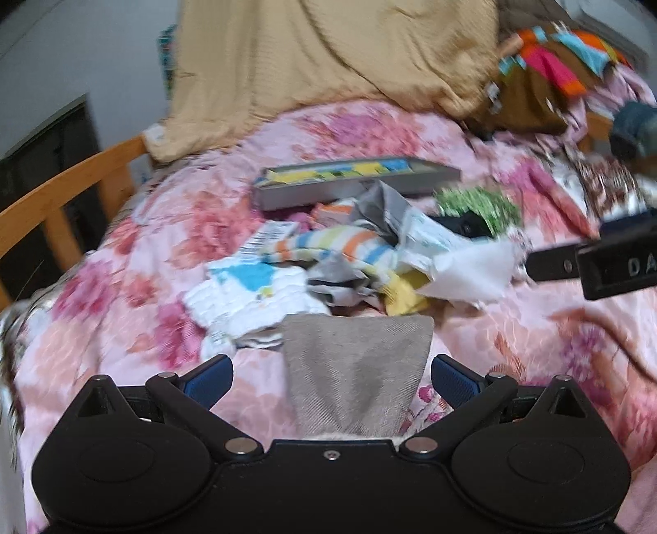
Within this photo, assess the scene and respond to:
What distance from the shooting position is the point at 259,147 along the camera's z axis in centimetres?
71.0

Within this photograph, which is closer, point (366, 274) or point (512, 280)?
point (366, 274)

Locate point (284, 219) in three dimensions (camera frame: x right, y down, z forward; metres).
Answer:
(-0.075, -0.101, 0.477)

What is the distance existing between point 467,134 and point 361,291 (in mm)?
717

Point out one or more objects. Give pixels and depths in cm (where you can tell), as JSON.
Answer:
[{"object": "wooden bed rail", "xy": [62, 193]}, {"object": "shallow grey tray", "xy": [353, 181], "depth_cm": 45.2}, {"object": "tan blanket", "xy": [329, 62], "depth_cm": 79.2}, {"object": "white ribbed cloth", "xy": [246, 296], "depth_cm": 26.9}, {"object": "grey-brown cloth", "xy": [357, 370], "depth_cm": 19.7}, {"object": "pink floral bedspread", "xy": [123, 329], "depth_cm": 24.4}]

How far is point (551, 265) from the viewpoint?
13.0 centimetres

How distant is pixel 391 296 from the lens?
26.6 centimetres

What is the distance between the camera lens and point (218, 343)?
22.8 cm

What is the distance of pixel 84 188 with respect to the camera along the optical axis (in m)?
0.42

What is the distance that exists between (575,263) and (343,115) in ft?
2.56

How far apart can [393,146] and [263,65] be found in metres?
0.50

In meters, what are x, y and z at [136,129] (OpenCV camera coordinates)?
(-0.924, -0.728, 1.101)

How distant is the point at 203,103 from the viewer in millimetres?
859

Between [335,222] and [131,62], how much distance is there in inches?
55.41

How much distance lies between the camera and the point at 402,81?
2.302 feet

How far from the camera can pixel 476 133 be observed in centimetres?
69.5

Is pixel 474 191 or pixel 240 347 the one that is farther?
pixel 474 191

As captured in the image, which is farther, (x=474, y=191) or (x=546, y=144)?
(x=546, y=144)
